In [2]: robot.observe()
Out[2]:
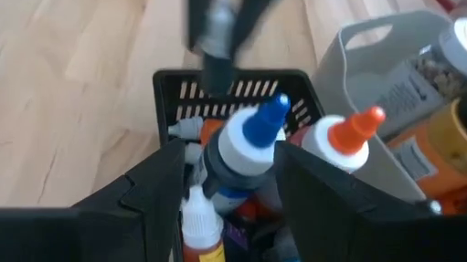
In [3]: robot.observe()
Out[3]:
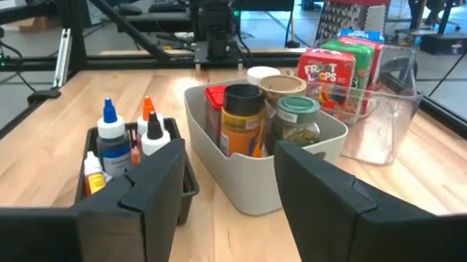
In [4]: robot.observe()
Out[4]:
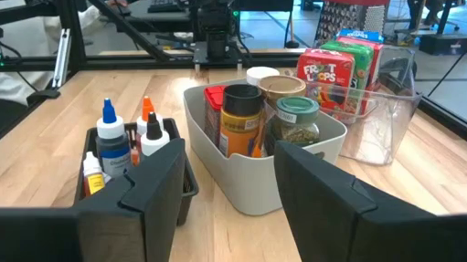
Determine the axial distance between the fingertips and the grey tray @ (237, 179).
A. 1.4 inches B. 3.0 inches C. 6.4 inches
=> C
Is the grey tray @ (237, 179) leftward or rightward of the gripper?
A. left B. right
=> B
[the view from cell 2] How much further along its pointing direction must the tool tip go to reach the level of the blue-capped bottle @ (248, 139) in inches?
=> 0.5 inches
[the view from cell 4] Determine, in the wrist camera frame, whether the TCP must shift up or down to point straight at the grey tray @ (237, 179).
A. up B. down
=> B
